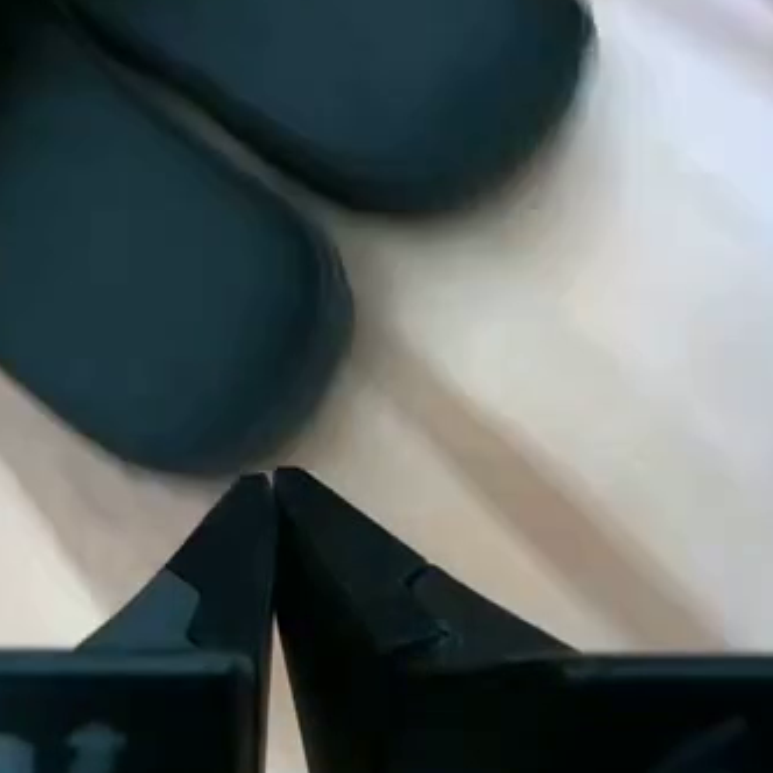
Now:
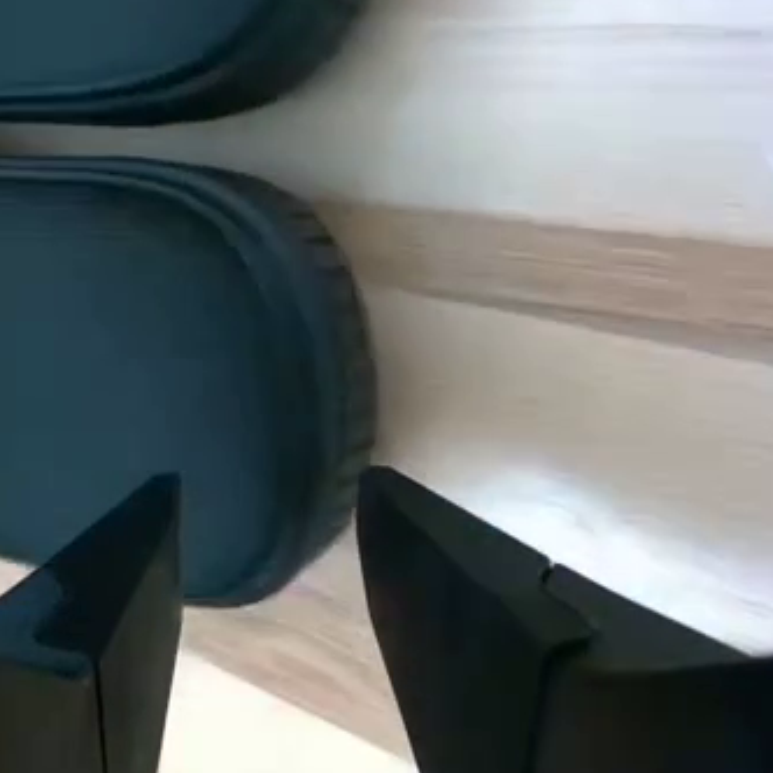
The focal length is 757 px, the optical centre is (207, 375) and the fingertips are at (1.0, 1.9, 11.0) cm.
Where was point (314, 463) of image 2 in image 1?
[242, 431]
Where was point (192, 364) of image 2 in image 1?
[211, 335]
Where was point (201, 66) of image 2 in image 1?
[367, 160]
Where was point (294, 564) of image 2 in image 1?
[166, 473]
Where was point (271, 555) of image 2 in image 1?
[162, 465]
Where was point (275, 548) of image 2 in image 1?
[169, 463]
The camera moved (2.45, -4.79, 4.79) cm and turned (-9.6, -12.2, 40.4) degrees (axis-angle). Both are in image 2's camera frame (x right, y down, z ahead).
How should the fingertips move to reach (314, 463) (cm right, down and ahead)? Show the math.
In image 1: (242, 431)
Lens distortion: small
Without the rotation = (242, 431) rotated by (9.6, 12.2, -40.4) degrees = (380, 220)
Disparity in y = 220 - 463 = -243 px
Pixels from centre = 220 - 375 = -155 px
Depth = (focal length * move down - pixels from centre * move ahead) / disparity = (757 * (-4.79) - (-155) * 4.79) / (-243) = (-3626.03 - (-742.45)) / (-243) = -2883.58 / (-243) = 11.9 cm
Right of the camera = (x - centre x) * depth / focal length = (314 - 207) * 11.9 / 757 = 1.7 cm
Down from the camera = (y - centre y) * depth / focal length = (463 - 375) * 11.9 / 757 = 1.4 cm
Offset = (right, down, depth) - fingertips = (1.7, 1.4, 11.9) - (1.0, 1.9, 11.0) = (0.7, -0.5, 0.9) cm
Would closing now pinch that exact spot? maybe
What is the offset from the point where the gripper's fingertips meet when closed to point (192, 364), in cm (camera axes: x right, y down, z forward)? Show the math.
In image 1: (211, 335)
Lens distortion: small
Without the rotation = (211, 335) rotated by (9.6, 12.2, -40.4) degrees = (291, 165)
Disparity in y = 165 - 364 = -199 px
Pixels from centre = 165 - 375 = -210 px
Depth = (focal length * move down - pixels from centre * move ahead) / disparity = (757 * (-4.79) - (-210) * 4.79) / (-199) = (-3626.03 - (-1005.9)) / (-199) = -2620.13 / (-199) = 13.2 cm
Right of the camera = (x - centre x) * depth / focal length = (192 - 207) * 13.2 / 757 = -0.3 cm
Down from the camera = (y - centre y) * depth / focal length = (364 - 375) * 13.2 / 757 = -0.2 cm
Offset = (right, down, depth) - fingertips = (-0.3, -0.2, 13.2) - (1.0, 1.9, 11.0) = (-1.3, -2.1, 2.2) cm
Would closing now pinch that exact spot? no
